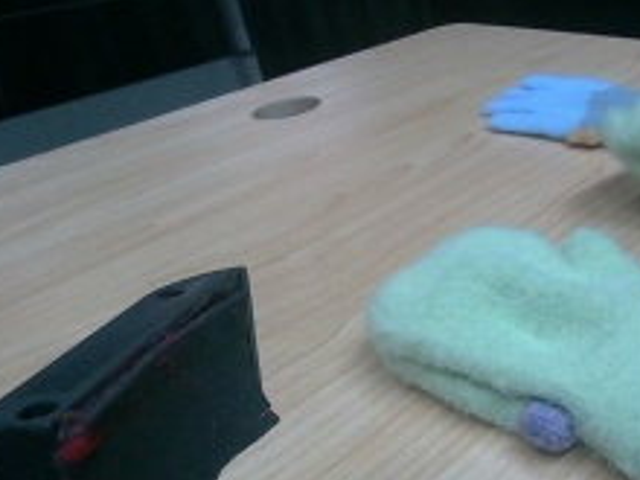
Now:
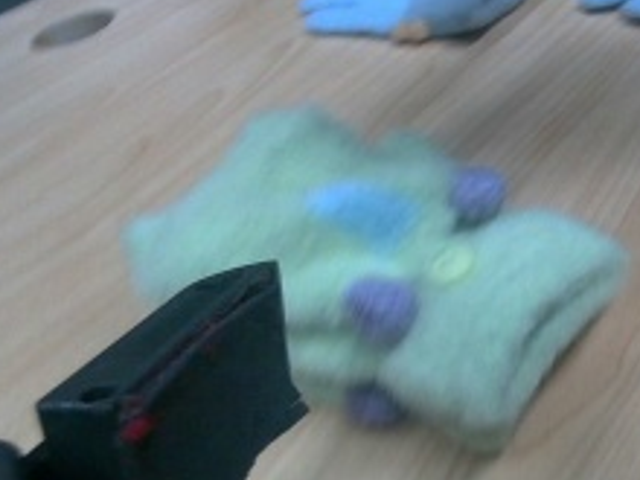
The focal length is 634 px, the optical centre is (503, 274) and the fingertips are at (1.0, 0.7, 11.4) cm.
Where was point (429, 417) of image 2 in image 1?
[607, 453]
